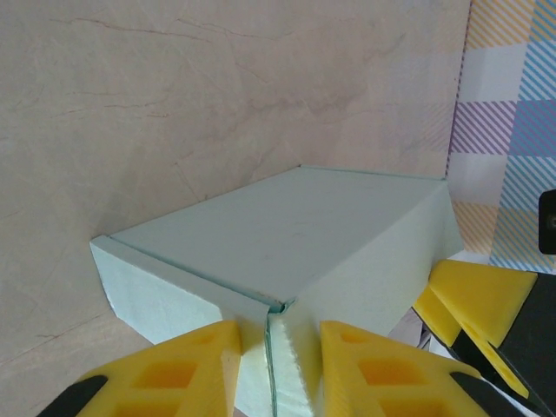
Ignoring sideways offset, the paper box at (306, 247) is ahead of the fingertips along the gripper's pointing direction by 3.2 cm.
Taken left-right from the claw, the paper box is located 1.1 cm to the right.
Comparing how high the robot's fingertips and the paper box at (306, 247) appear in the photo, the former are lower.
